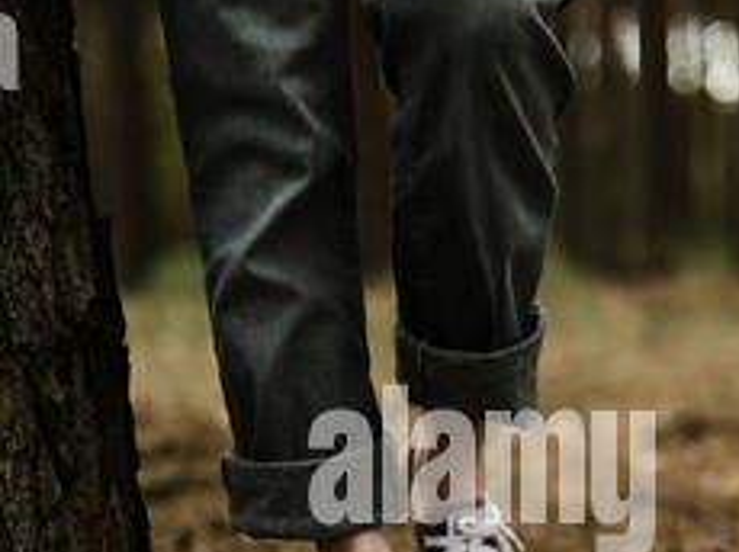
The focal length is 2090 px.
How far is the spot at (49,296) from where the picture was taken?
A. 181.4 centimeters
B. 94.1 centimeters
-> A
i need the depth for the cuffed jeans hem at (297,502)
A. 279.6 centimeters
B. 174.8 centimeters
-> B
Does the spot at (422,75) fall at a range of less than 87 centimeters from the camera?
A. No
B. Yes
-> A
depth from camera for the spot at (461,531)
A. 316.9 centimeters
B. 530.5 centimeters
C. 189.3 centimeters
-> C
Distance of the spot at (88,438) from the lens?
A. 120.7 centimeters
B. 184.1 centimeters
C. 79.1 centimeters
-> B
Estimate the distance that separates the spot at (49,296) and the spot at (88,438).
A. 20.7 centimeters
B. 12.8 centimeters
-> B
